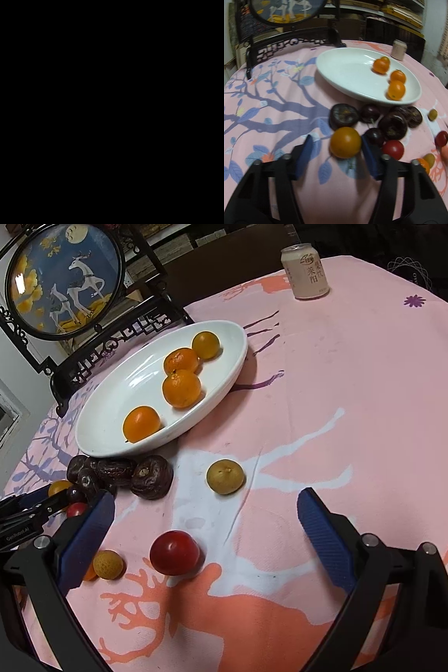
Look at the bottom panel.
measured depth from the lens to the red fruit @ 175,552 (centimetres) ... 12.8
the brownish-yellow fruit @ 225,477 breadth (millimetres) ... 26
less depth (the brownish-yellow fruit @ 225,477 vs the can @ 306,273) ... brownish-yellow fruit
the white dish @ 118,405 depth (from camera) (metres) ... 0.347
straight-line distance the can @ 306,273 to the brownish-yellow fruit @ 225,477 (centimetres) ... 33.2
